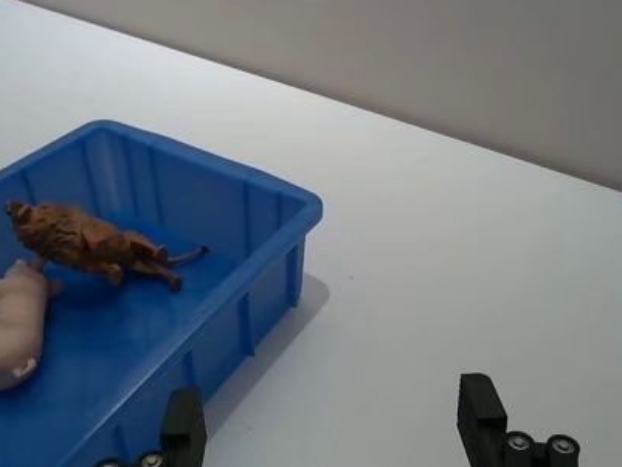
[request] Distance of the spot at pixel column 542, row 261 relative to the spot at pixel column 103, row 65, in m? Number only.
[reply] 0.477
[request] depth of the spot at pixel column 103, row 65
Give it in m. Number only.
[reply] 0.640
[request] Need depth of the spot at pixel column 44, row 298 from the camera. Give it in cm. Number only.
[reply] 34.7
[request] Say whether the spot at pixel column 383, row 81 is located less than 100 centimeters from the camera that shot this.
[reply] Yes.
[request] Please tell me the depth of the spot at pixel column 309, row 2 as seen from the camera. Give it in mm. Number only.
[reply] 575
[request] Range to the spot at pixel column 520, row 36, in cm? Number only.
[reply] 49.1
